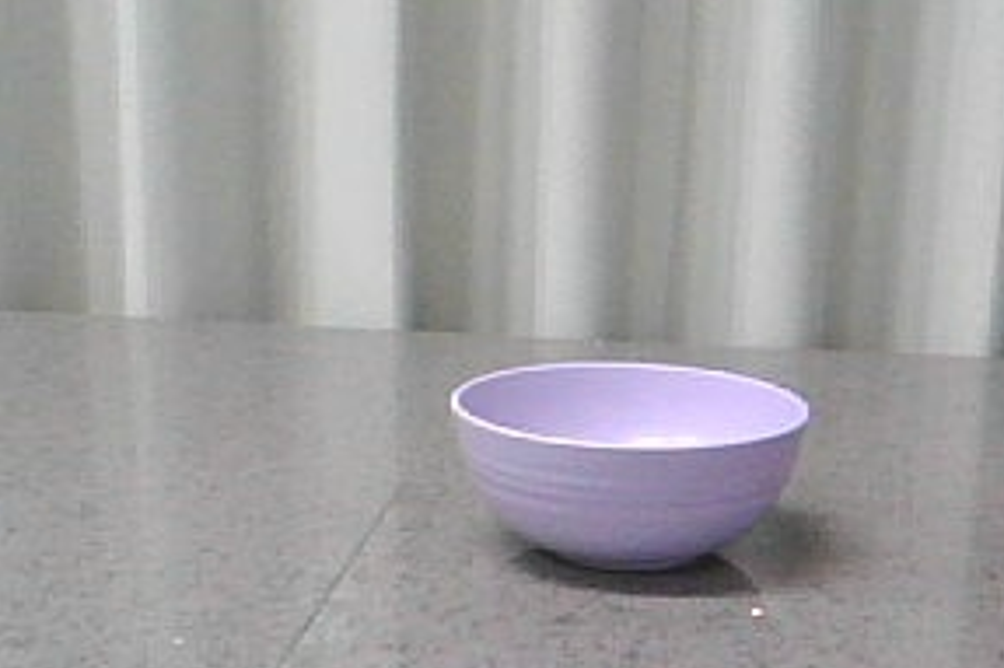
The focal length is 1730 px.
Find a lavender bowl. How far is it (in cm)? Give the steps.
Pixel: (617, 466)
Opposite edges: (470, 465), (792, 465)
Span in pixels = 792 - 470 = 322 px
Physical span ≈ 11.4 cm
Distance from the camera = focal length · physical span / span in pixels = 1730 · 11.4 / 322 = 61.2 cm
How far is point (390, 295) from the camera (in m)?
1.057
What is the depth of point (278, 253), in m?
1.093
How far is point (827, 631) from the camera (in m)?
0.580
